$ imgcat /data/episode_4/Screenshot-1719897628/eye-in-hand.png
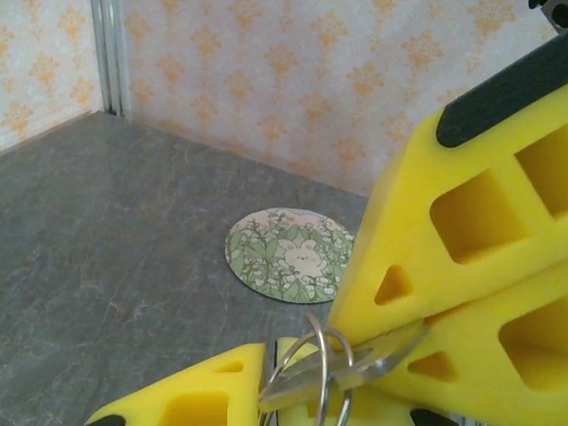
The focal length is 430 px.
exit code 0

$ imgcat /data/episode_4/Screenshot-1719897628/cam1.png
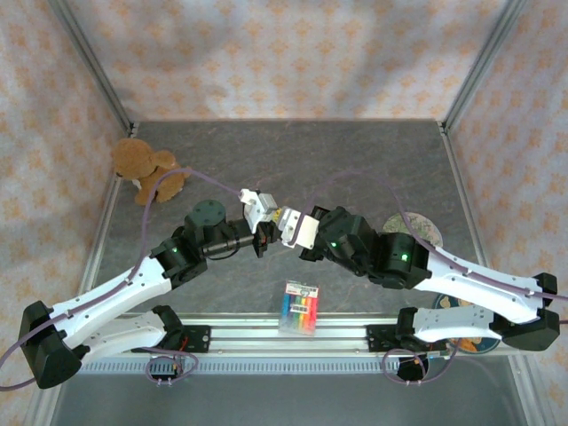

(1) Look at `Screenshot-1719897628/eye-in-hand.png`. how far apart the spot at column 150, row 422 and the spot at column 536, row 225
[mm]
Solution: 59mm.
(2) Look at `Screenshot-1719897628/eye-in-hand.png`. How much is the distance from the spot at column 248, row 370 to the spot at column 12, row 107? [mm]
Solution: 758mm.
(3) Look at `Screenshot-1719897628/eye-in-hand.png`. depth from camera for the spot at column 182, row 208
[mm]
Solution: 607mm.
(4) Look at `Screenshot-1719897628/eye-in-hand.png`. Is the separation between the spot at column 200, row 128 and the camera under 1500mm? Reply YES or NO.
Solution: YES.
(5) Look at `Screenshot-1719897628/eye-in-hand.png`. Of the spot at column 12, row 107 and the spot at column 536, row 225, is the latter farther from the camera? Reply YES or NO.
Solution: NO.
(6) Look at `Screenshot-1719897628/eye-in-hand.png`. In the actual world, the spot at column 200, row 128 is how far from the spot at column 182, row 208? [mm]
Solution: 278mm.
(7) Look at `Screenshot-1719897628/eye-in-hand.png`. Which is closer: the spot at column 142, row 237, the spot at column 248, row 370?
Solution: The spot at column 248, row 370.
